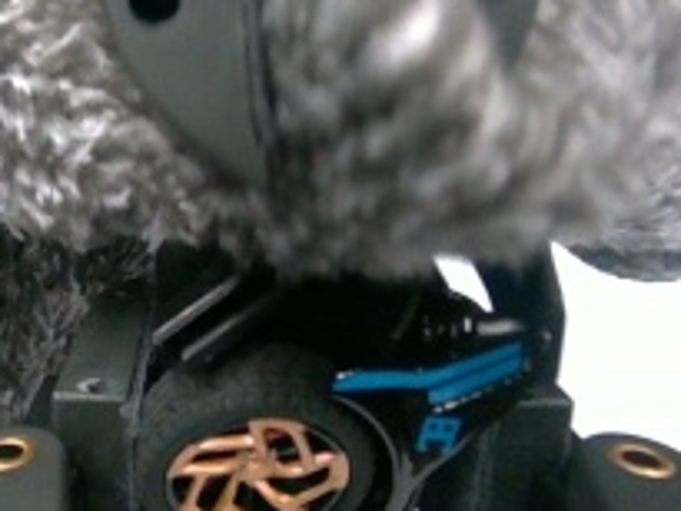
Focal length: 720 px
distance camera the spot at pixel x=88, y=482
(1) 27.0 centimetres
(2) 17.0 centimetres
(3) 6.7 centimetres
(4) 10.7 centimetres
3
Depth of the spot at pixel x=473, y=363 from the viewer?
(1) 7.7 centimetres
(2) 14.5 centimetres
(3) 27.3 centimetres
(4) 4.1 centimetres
1
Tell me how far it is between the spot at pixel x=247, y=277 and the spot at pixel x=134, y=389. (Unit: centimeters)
1.9 centimetres.
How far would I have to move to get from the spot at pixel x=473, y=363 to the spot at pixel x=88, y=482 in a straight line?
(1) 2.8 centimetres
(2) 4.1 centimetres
2
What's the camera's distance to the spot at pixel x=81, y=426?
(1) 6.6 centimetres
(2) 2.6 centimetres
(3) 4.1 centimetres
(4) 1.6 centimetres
1
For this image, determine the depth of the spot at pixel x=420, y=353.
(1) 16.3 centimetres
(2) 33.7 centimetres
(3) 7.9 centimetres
3
